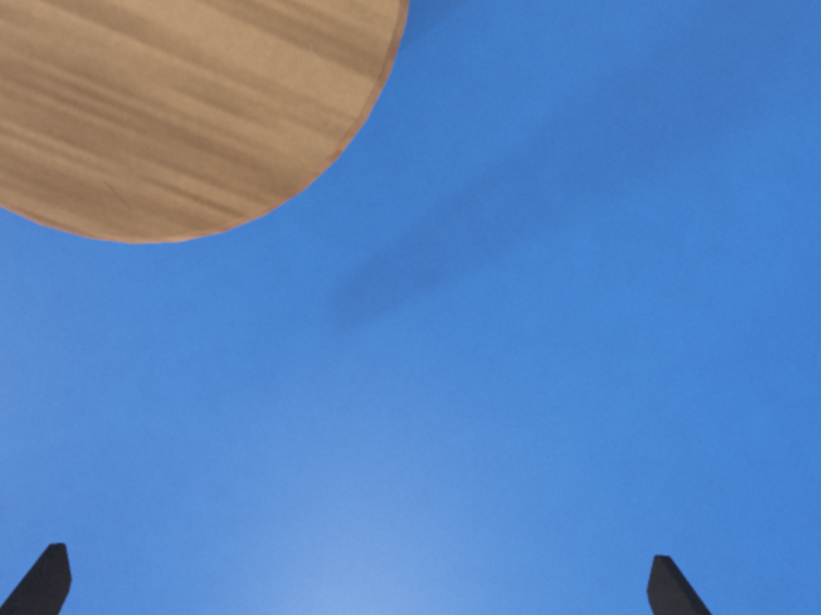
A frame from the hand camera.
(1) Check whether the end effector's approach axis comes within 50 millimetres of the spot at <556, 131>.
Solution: no
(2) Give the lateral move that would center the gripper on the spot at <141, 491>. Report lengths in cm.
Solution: 5.4 centimetres to the left
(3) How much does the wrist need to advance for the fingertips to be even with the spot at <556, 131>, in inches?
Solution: ~1.6 inches
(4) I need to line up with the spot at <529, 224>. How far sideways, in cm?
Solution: 3.5 centimetres to the right
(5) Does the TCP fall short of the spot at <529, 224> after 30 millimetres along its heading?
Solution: yes
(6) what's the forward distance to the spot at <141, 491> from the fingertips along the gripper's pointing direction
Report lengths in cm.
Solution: ~4.0 centimetres
